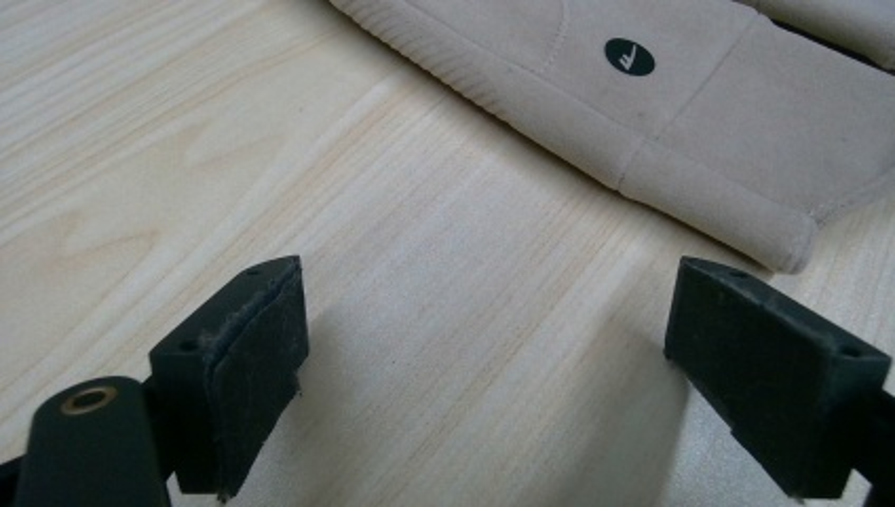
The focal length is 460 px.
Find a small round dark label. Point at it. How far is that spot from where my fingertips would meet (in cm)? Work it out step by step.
Where the fingertips would meet: pixel (486, 284), depth ≈ 11.4 cm
Small round dark label: pixel (630, 58), depth ≈ 13.0 cm
Forward = object depth − fingertip depth = 13.0 − 11.4 = 1.6 cm
Right of the fingertips ≈ 4.2 cm
Down from the fingertips ≈ -6.3 cm
Straight-line distance = √(forward² + right² + down²) = √(1.6² + 4.2² + (-6.3)²) = 7.7 cm
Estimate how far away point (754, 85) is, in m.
0.13
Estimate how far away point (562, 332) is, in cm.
10.7
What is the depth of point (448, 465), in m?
0.09
